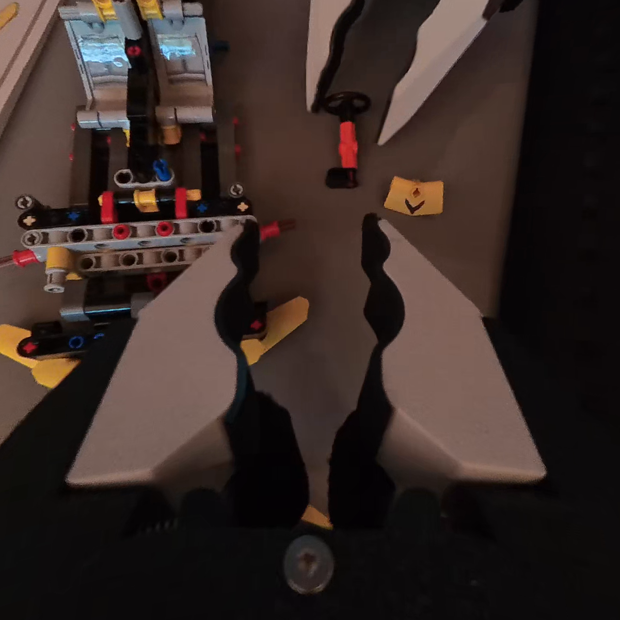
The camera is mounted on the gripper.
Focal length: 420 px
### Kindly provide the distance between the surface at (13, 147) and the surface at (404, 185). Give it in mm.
about 185 mm

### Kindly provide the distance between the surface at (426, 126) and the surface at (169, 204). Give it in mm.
about 137 mm

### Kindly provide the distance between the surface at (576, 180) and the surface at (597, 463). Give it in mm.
about 166 mm

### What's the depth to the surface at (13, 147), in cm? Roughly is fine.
about 19 cm

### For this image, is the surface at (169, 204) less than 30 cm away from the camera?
yes

